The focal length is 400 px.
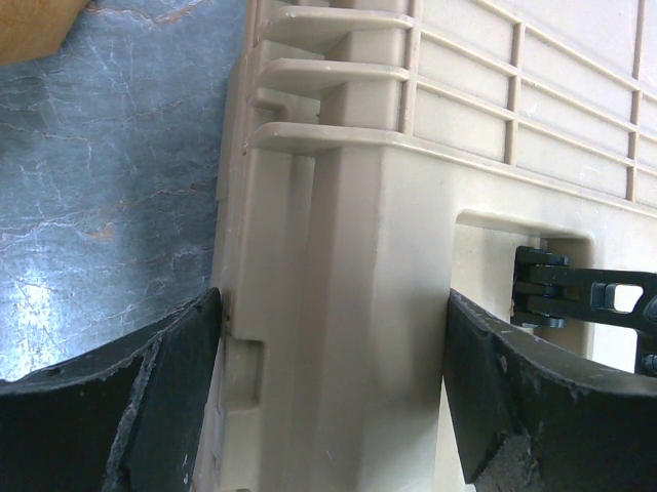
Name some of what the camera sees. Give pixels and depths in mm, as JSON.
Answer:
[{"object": "box", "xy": [348, 256], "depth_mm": 118}]

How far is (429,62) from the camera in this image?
5.02 inches

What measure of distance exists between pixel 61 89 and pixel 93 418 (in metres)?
0.268

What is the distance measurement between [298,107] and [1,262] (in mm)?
228

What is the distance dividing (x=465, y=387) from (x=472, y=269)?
0.207 ft

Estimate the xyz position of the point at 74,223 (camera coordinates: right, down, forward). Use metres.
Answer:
(-0.172, -0.015, 0.263)

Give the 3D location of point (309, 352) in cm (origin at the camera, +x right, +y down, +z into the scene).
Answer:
(-0.8, 3.2, 12.4)

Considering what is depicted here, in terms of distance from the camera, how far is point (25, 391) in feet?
0.198

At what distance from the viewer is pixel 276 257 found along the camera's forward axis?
0.130m

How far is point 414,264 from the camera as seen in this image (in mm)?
123

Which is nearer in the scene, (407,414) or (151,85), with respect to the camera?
(407,414)

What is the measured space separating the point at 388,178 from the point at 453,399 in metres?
0.072

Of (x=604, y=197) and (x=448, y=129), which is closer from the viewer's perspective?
(x=448, y=129)

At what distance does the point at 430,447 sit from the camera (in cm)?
12.7

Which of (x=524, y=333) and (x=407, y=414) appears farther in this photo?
(x=407, y=414)

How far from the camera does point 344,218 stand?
0.119m

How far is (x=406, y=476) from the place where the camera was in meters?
0.122

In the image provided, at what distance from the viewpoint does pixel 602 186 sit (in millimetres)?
177
